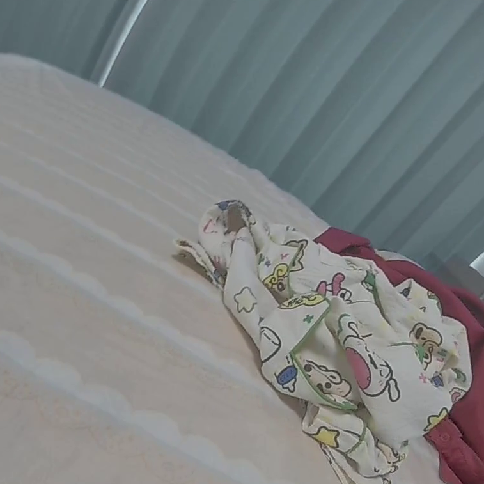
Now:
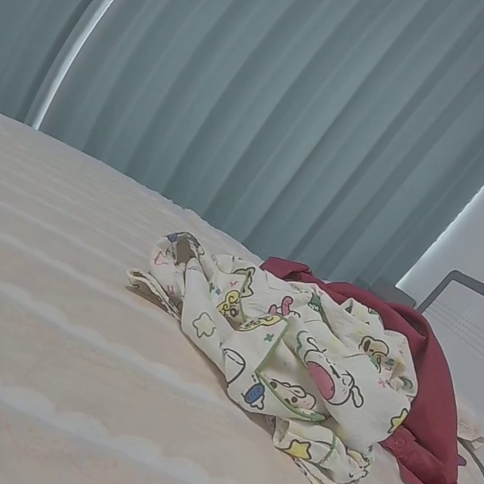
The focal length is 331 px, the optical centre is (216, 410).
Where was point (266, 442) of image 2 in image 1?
[294, 425]
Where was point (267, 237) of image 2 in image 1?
[339, 201]
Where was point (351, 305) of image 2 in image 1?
[409, 287]
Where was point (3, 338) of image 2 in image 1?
[40, 310]
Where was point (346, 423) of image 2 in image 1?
[379, 416]
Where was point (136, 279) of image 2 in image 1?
[182, 248]
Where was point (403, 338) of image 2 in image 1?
[461, 327]
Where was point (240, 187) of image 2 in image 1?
[311, 148]
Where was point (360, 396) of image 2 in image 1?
[397, 390]
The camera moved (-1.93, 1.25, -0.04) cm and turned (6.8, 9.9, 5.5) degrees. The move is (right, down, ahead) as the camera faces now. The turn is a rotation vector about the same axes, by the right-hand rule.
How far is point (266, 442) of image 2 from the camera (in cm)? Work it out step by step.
Same point in image 1: (294, 425)
Lens distortion: small
Without the rotation = (294, 425) rotated by (-6.8, -9.9, -5.5) degrees = (239, 459)
Parallax in x = 239 − 266 = -27 px
Pixels from centre = 239 − 216 = 23 px
Depth = (focal length × move right − pixels from centre × move ahead) ÷ parallax = (331 × (-1.93) − 23 × (-0.04)) ÷ (-27) = (-638.83 − (-0.92)) ÷ (-27) = -637.91 ÷ (-27) = 23.6 cm
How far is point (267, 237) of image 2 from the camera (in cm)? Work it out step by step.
Same point in image 1: (339, 201)
Lens distortion: too large to triangulate
Depth ≈ 135.9 cm
